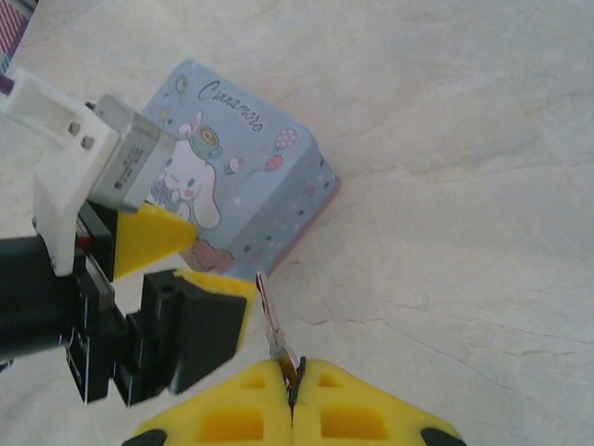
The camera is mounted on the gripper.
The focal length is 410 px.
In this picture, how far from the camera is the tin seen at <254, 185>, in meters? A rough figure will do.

around 0.28 meters

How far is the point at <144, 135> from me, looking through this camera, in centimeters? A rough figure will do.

around 17 centimeters

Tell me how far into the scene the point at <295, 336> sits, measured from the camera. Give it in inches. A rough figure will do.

around 12 inches

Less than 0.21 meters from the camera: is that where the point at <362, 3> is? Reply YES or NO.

NO

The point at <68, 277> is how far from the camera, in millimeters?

around 180 millimeters

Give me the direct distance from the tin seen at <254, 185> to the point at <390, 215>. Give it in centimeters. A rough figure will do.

around 11 centimeters

